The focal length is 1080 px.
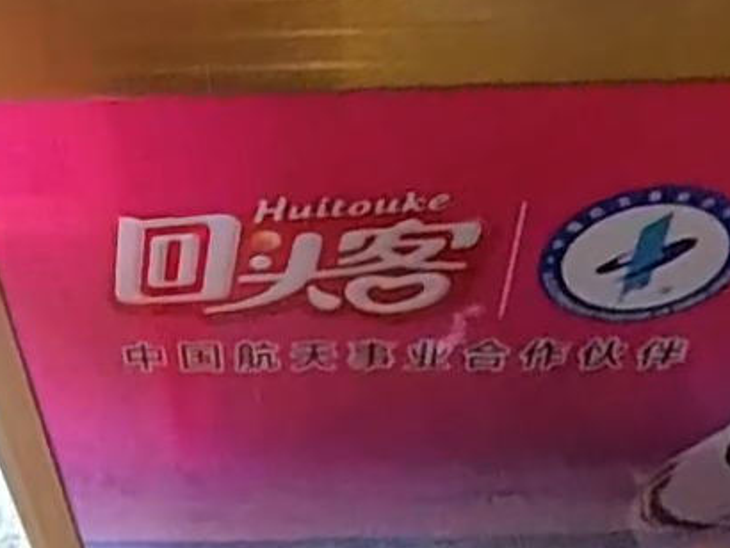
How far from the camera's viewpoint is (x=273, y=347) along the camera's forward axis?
0.537 metres

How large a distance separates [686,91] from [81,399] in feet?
1.097

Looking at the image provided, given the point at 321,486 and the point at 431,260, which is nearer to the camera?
the point at 431,260

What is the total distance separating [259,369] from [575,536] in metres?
0.256

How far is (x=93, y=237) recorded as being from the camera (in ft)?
1.516

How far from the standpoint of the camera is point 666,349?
55.8cm

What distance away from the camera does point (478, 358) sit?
0.554 meters

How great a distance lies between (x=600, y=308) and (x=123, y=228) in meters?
0.228

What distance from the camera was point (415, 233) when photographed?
480 mm

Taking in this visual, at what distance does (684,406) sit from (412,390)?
0.141 m

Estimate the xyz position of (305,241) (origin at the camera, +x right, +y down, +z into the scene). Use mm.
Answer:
(-27, -15, 478)

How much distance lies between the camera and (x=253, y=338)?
53.2cm

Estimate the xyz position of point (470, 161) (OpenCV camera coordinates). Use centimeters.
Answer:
(4.2, -4.6, 43.8)

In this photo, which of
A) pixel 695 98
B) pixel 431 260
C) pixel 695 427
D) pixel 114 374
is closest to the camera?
pixel 695 98

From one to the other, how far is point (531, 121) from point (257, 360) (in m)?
0.200

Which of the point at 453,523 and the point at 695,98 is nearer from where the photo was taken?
the point at 695,98

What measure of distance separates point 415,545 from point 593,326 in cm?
23.0

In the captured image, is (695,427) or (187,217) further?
(695,427)

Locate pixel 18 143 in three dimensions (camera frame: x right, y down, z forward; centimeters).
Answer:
(-13.5, -5.0, 40.5)

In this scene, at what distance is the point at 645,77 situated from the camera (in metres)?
0.401

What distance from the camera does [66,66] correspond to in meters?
0.369

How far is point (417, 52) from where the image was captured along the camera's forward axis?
14.74 inches

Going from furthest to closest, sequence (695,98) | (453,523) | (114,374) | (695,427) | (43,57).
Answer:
(453,523), (695,427), (114,374), (695,98), (43,57)
